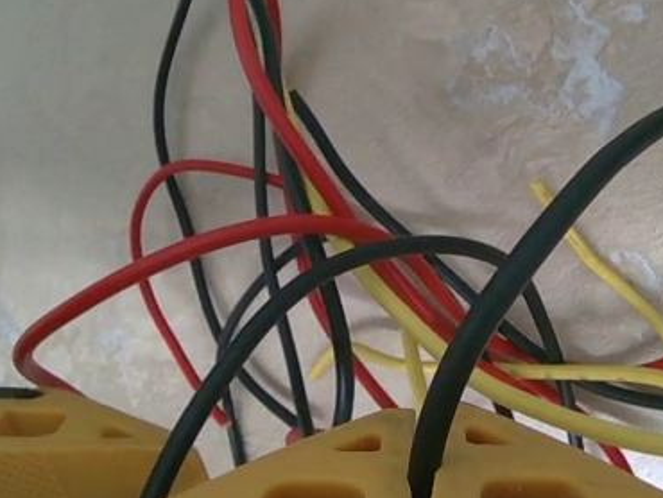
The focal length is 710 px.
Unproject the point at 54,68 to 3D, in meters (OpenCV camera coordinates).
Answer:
(-0.090, -0.060, 0.240)

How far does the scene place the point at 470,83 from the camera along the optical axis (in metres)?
0.16

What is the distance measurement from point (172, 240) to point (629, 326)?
0.14m

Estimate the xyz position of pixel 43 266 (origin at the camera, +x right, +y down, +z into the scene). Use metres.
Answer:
(-0.098, 0.005, 0.258)

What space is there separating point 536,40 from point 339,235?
2.73 inches

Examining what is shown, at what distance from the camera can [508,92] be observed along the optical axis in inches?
6.22

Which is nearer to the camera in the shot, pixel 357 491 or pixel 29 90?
pixel 357 491

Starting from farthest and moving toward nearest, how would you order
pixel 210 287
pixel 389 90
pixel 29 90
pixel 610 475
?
pixel 29 90, pixel 210 287, pixel 389 90, pixel 610 475

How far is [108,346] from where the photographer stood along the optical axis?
0.809 ft

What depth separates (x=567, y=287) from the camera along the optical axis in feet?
0.52

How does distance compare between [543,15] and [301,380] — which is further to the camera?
[301,380]

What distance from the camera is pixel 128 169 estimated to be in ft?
0.75

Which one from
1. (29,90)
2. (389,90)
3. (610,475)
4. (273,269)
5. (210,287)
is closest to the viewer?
(610,475)

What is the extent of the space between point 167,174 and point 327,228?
0.352 feet

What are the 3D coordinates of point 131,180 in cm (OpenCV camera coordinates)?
(-6.2, -2.2, 22.9)

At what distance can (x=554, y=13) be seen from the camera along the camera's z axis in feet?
0.49

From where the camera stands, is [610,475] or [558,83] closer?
[610,475]

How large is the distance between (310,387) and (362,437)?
12.0 cm

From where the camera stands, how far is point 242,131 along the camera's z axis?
0.20 m

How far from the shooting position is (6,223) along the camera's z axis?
0.873ft

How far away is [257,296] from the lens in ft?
0.68

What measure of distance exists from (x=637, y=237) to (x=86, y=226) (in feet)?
0.57

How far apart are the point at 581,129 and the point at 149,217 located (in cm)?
13.6
